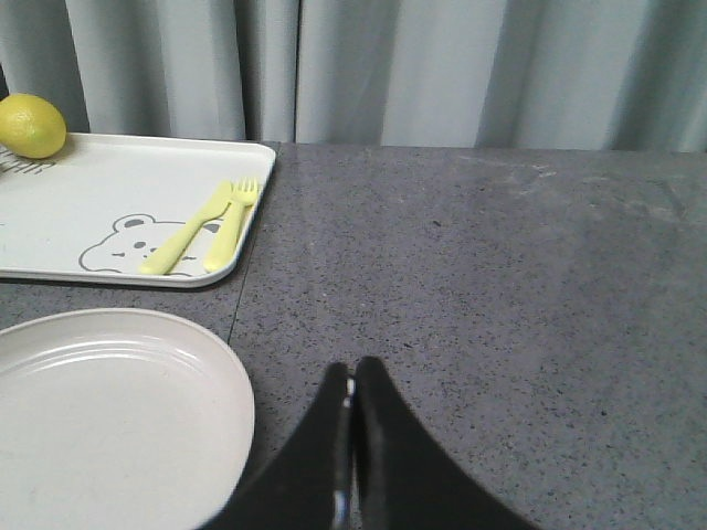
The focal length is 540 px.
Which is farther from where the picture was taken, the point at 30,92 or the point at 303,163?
the point at 30,92

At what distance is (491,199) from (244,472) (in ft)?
1.259

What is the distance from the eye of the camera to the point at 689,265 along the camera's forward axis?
47.7 centimetres

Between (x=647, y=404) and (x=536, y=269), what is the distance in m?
0.147

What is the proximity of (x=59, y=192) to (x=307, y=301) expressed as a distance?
0.295 metres

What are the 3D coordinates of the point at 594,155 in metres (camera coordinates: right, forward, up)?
(0.305, 0.682, 0.121)

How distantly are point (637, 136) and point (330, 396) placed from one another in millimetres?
741

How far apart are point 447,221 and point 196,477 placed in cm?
33.3

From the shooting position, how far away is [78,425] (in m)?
0.311

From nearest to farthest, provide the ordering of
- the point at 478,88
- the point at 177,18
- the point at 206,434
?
the point at 206,434 → the point at 177,18 → the point at 478,88

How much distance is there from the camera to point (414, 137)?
27.69 inches

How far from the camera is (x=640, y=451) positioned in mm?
312

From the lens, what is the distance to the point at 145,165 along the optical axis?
59.5 cm

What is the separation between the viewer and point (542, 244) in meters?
0.496

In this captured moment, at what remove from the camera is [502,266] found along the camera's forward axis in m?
0.464

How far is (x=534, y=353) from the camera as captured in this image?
37.5cm

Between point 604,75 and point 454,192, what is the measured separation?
0.256 metres

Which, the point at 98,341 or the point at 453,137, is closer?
the point at 98,341

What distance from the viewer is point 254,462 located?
299 mm

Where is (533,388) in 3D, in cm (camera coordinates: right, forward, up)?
(11.7, 34.9, -8.7)

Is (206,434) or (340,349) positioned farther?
(340,349)

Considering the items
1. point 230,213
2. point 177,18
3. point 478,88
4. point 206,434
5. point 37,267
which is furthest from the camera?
point 478,88

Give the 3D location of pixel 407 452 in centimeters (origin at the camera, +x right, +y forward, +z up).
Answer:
(0.8, 7.8, -2.8)
